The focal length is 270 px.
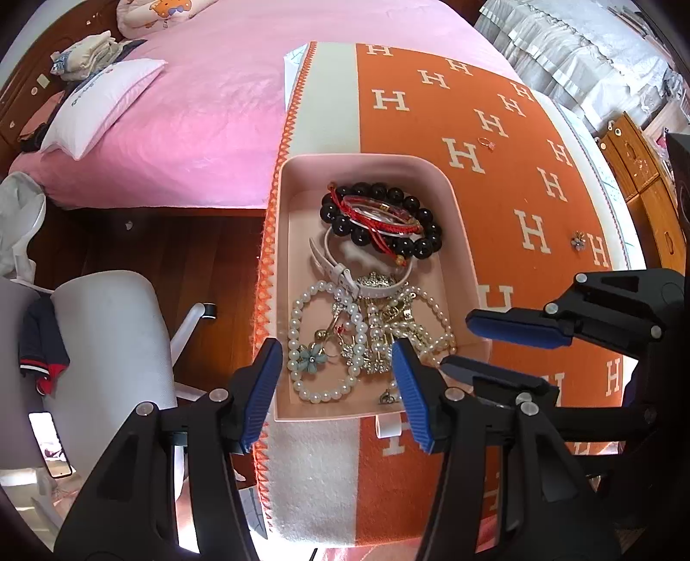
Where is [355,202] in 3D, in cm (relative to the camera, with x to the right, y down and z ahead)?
(1.3, -5.4, 19.8)

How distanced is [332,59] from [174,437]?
0.450 meters

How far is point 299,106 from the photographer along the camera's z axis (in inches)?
10.28

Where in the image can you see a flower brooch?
(577,238)

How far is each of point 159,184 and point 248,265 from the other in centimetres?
42.8

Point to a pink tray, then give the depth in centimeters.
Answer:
(293, 172), 18.7 centimeters

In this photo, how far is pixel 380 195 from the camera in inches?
8.32

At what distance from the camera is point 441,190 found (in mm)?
187

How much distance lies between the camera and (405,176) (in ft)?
0.663

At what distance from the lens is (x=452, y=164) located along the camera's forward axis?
0.244 metres

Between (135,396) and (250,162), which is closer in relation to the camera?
(135,396)

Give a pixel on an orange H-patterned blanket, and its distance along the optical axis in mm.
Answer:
(431, 108), 275 mm

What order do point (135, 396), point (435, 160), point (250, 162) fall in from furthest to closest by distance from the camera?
point (250, 162)
point (135, 396)
point (435, 160)

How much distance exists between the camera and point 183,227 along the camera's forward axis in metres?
0.929

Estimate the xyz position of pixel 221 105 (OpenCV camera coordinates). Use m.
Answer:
(-0.251, -0.358, 0.447)

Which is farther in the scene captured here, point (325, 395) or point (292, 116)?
point (292, 116)

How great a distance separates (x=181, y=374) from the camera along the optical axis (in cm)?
76.0

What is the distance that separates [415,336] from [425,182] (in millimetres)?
120

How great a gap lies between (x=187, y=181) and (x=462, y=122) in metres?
0.601

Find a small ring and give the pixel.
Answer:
(486,143)

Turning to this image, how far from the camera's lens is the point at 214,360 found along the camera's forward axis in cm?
78.5
